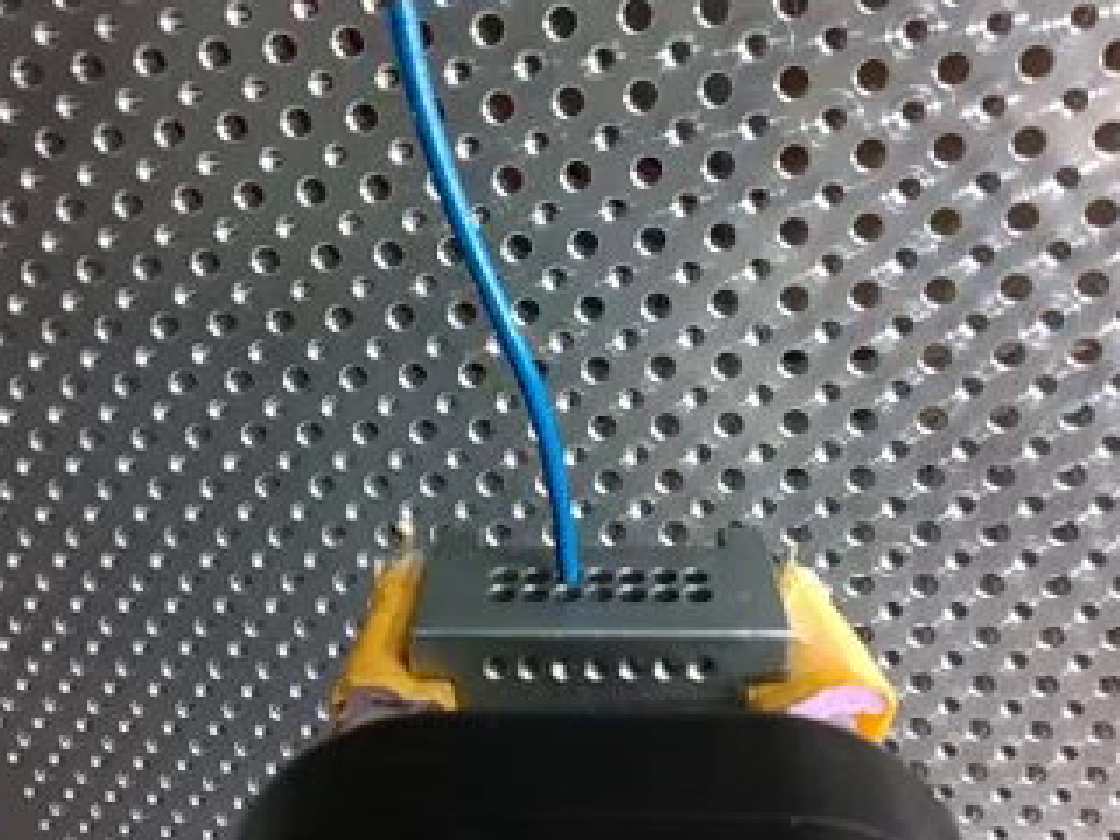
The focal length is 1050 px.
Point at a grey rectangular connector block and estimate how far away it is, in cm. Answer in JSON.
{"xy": [666, 635], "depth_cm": 11.3}
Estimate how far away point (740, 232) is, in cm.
29.9
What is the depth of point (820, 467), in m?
0.329
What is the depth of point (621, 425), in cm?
33.3
